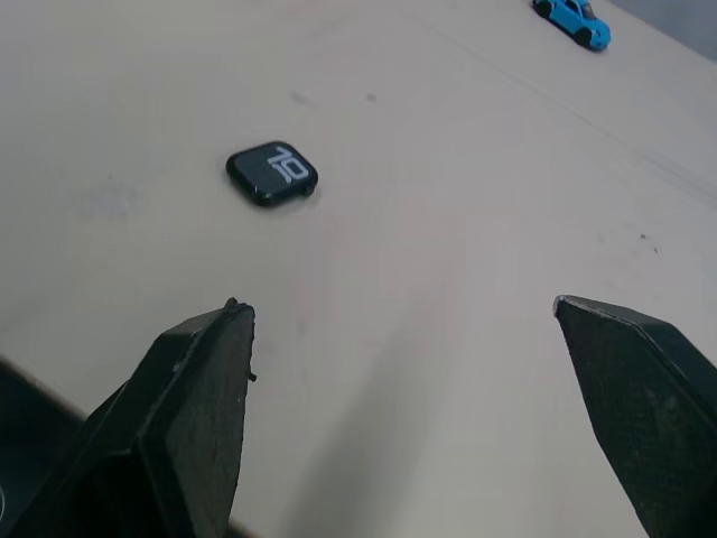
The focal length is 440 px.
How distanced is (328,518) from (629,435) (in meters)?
0.105

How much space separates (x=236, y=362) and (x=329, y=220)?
5.59 inches

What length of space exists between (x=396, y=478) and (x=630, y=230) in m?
0.248

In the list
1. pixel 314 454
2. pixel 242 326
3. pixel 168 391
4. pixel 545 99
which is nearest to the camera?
pixel 168 391

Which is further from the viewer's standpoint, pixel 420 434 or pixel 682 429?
pixel 420 434

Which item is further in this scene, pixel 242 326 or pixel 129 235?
pixel 129 235

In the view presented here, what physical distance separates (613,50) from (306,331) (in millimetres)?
546

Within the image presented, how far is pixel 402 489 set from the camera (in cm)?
15.8

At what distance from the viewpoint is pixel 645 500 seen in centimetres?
7.0

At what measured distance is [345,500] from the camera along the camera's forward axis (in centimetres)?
15.0

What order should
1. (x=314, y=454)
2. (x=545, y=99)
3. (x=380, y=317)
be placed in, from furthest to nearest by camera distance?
(x=545, y=99)
(x=380, y=317)
(x=314, y=454)

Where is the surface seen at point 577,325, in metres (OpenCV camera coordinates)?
(0.046, 0.012, 0.092)

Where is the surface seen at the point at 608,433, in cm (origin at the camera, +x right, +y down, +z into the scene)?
(4.6, 3.0, 8.0)

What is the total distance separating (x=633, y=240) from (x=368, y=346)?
0.220 m

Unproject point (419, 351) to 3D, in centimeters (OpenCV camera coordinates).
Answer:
(2.6, 3.6, 19.2)

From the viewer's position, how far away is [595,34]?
0.491 meters

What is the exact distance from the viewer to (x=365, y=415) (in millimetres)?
170

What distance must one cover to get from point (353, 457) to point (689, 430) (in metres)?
0.119

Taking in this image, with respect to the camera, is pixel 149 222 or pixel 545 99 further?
pixel 545 99

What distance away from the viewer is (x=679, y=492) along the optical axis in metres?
0.063

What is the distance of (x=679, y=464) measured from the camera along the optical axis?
6.2 centimetres

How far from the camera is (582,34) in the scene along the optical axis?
0.492 meters

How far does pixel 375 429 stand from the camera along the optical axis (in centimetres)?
16.8
